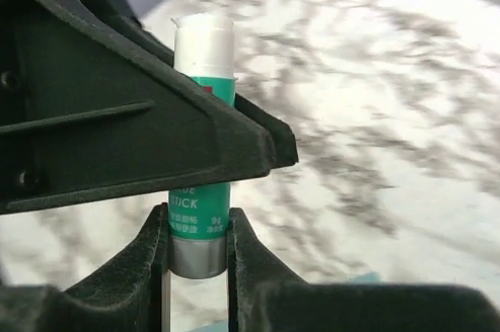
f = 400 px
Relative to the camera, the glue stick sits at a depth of 111 mm.
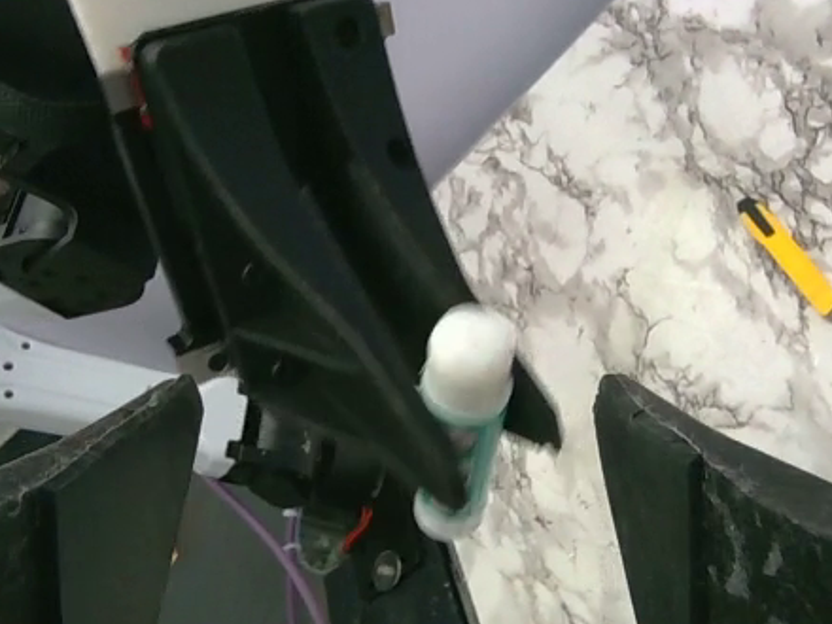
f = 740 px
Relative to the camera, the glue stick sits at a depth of 152 mm.
